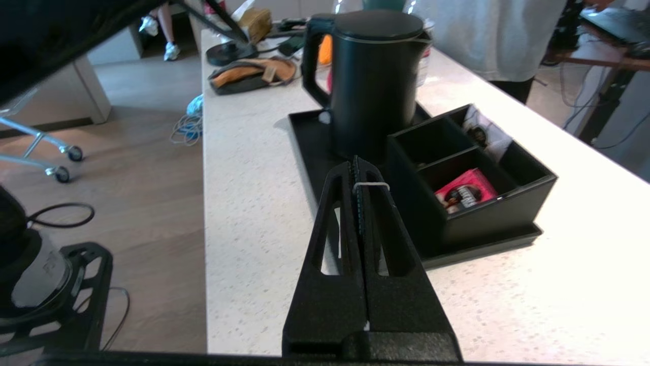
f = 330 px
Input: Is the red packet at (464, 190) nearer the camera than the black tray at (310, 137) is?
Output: yes
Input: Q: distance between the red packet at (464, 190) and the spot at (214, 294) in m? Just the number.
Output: 0.310
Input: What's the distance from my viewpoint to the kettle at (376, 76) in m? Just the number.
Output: 0.432
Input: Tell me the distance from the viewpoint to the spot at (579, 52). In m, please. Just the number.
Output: 0.979
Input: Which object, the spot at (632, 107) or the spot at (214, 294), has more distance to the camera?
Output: spot at (632, 107)
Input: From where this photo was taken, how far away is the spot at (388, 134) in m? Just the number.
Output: 0.459
